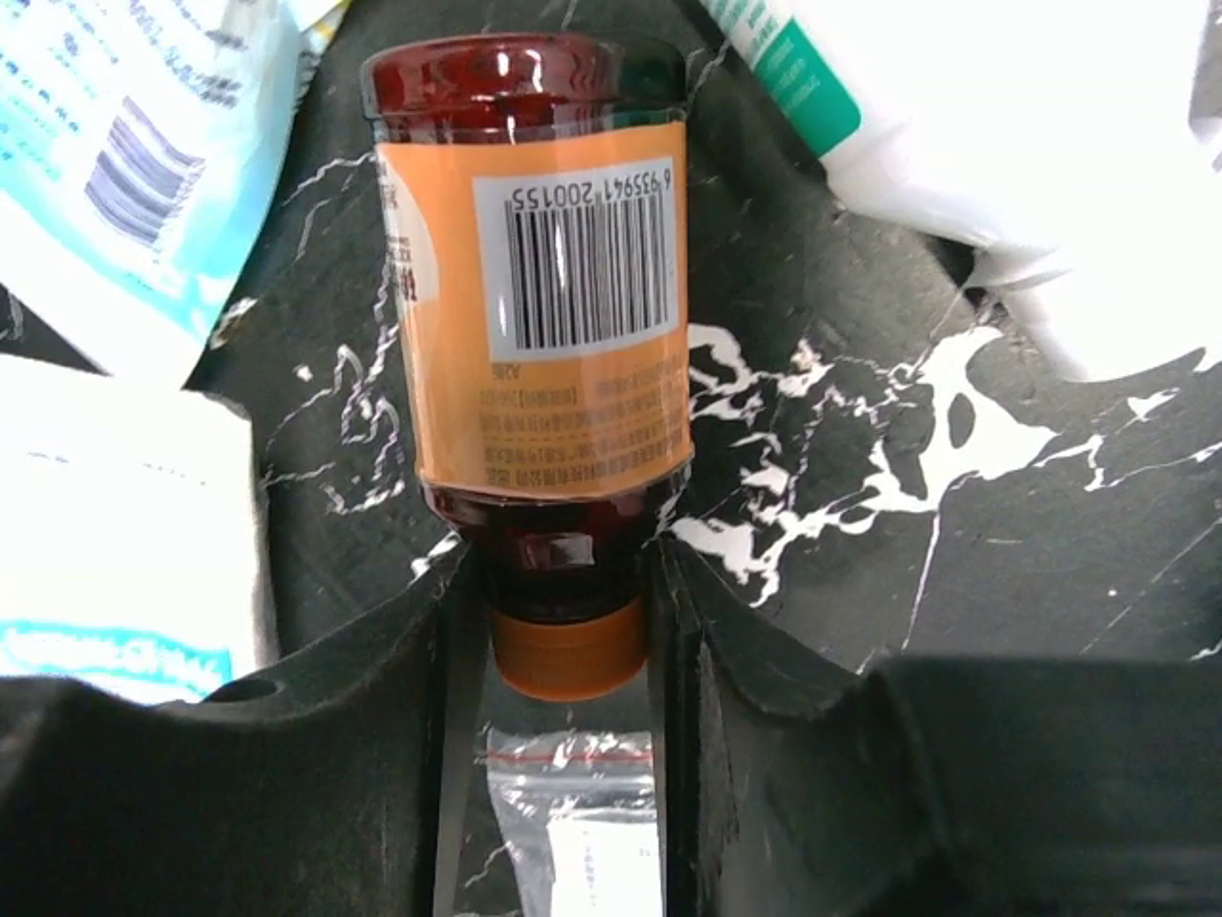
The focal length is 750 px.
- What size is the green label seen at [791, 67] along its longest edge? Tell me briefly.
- Judging from the image, the green label seen at [791, 67] is about 1.4 cm long.
